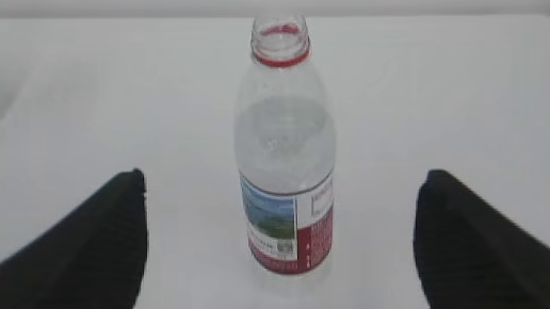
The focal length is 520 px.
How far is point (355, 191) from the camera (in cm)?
45.0
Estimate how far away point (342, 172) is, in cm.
46.7
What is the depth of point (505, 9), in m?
0.652
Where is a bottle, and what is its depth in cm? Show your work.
Position in the image: (286, 137)
Opposite edges: (235, 144), (335, 144)
Apparent size = 335 - 235 = 100 px
Actual size: about 6.0 cm
Distance from the camera = focal length * actual size / apparent size = 520 * 6.0 / 100 = 31.2 cm
